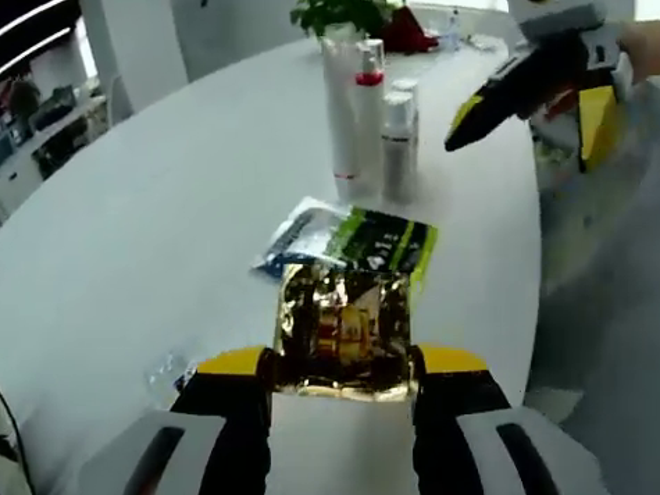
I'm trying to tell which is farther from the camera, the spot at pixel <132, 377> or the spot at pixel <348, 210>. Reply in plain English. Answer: The spot at pixel <348, 210>, I'd say.
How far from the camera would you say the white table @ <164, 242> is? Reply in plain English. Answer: I'd estimate 33.5cm.
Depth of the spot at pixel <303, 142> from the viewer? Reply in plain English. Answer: That's 45.9cm.
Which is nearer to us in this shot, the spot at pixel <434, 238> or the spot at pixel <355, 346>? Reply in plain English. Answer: The spot at pixel <355, 346> sits closer.
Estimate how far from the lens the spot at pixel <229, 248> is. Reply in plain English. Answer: About 31.5cm.
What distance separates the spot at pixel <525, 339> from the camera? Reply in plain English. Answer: It's roughly 20.1cm from the lens.
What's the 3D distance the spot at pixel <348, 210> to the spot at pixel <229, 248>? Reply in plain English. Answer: My estimate is 13.9cm.
